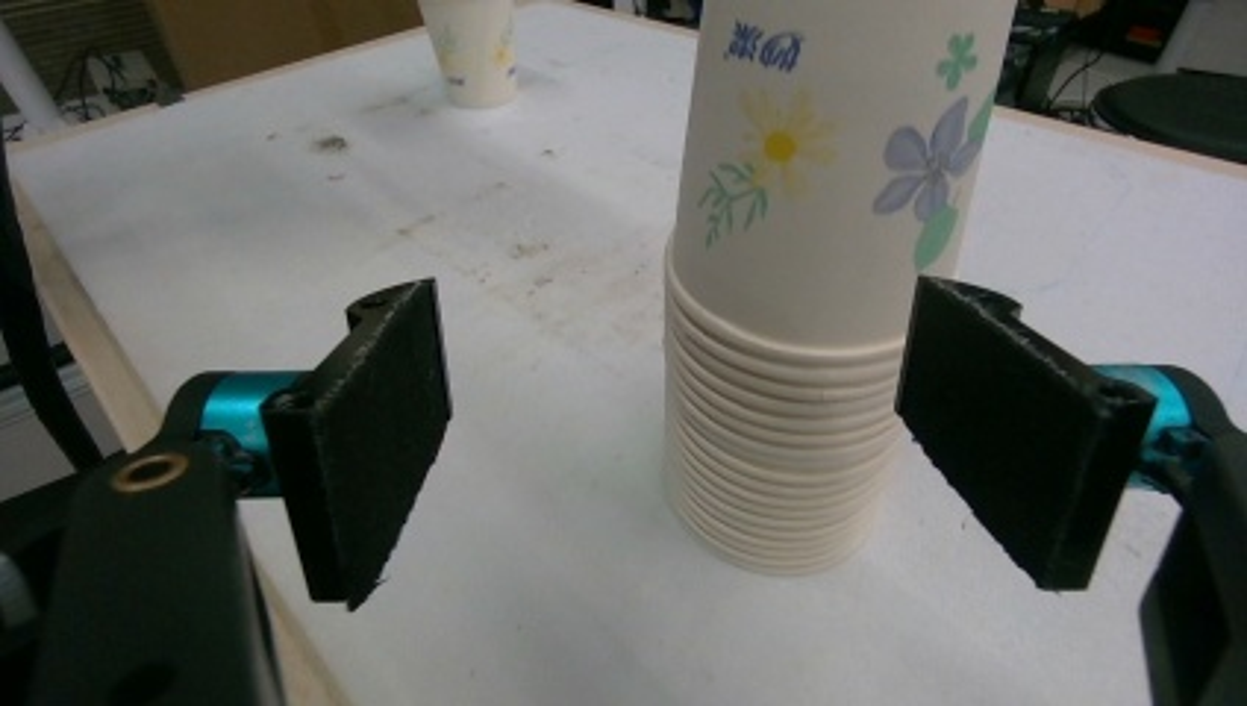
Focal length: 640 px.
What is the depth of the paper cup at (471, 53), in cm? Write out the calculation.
Real size ≈ 5.5 cm
Edge pixels: (436, 55), (512, 51)
Size in the image = √((512 − 436)² + (55 − 51)²) = 76 px
Distance = focal length × real size ÷ size in the image = 640 × 5.5 ÷ 76 = 46.3 cm
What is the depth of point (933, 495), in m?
0.217
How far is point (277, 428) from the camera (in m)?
0.071
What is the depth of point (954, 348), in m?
0.095
